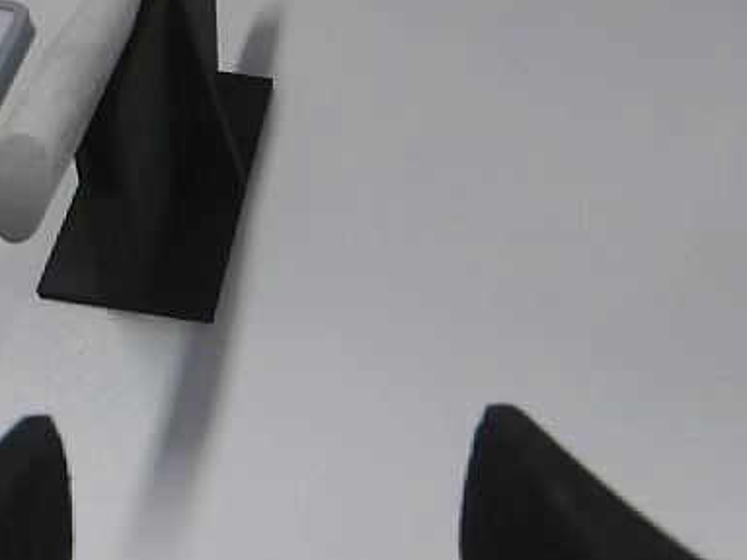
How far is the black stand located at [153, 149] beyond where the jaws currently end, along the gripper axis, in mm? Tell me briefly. 268 mm more.
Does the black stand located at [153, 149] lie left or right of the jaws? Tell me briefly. Going by the photo, left.
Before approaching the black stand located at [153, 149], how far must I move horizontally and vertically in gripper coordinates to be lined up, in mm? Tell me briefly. Move 43 mm left and 33 mm down.
